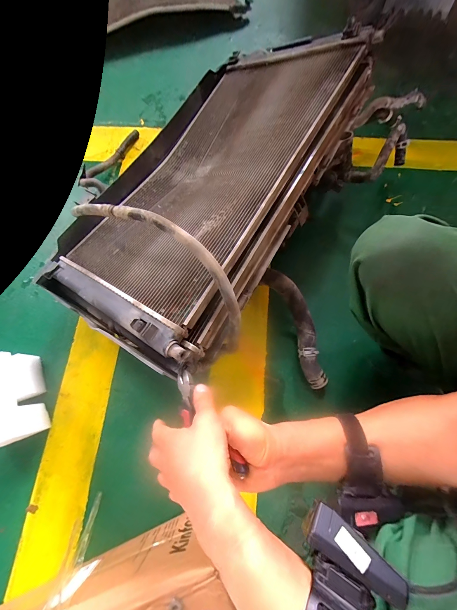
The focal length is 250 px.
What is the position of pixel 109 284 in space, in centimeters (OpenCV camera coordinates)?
(-20.8, -3.7, 44.3)

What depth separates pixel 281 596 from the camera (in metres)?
0.167

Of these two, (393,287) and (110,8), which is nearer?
(393,287)

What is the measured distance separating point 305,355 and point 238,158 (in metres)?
0.438

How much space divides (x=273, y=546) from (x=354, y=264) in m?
0.294

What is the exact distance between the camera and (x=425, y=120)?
77.1 cm

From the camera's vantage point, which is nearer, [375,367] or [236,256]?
[236,256]

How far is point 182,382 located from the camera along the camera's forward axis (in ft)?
1.178

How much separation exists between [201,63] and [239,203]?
3.006ft

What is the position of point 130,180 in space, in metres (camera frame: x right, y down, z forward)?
(-0.237, -0.300, 0.608)

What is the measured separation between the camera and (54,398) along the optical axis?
1.876 ft

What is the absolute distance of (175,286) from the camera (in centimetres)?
40.4

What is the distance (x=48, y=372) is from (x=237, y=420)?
527 millimetres

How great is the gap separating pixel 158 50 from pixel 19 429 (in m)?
1.292

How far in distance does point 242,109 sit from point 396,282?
55.6cm

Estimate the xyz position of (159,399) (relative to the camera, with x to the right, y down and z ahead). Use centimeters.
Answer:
(-15.8, 21.8, 57.9)

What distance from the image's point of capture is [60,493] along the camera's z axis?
1.689ft

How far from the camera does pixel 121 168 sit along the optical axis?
79.2cm

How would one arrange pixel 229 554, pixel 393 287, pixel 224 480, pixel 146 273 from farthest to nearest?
pixel 146 273 > pixel 393 287 > pixel 224 480 > pixel 229 554

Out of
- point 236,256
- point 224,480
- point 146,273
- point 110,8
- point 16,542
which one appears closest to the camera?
point 224,480

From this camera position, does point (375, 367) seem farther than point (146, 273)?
Yes

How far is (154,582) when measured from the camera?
32.8cm

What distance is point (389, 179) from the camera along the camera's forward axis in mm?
725
